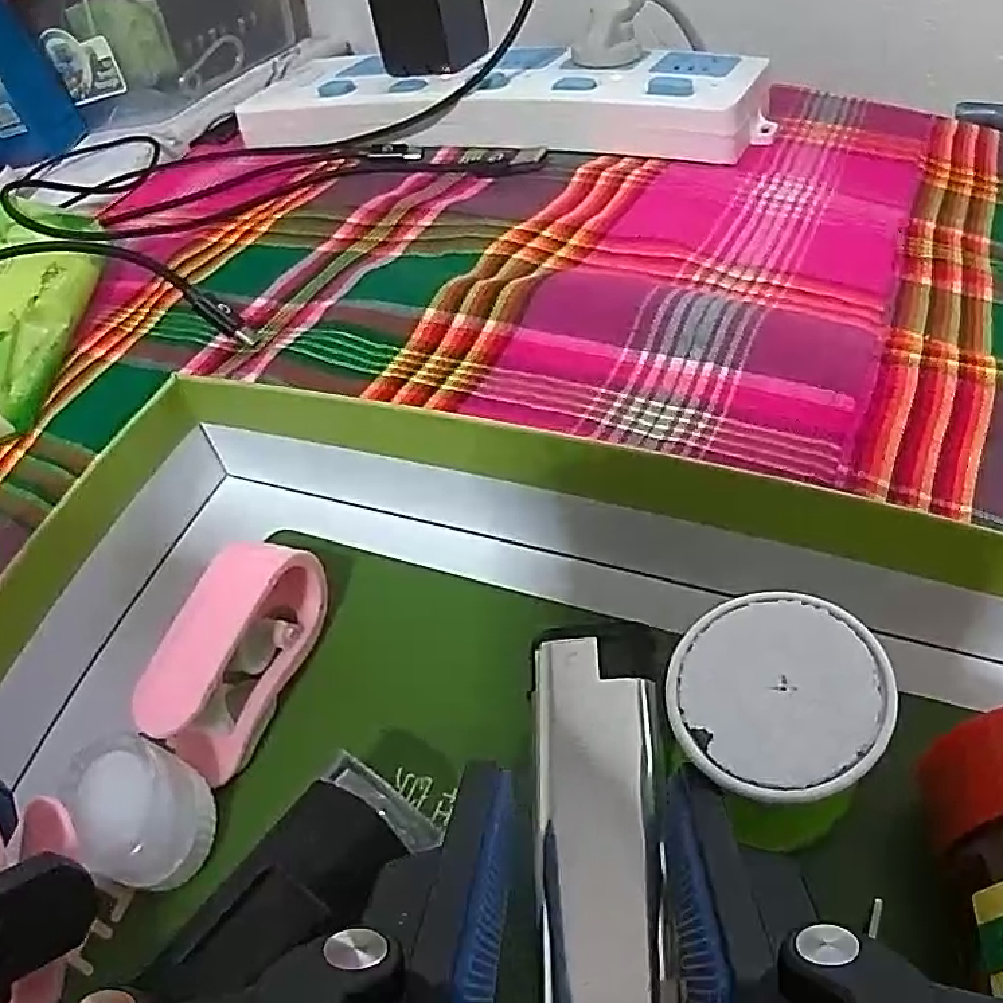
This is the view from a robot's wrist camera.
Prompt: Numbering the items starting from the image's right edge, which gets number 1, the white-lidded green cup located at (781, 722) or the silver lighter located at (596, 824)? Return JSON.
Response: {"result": "the white-lidded green cup"}

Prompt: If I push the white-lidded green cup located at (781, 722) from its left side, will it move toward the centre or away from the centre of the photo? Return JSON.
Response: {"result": "away from the centre"}

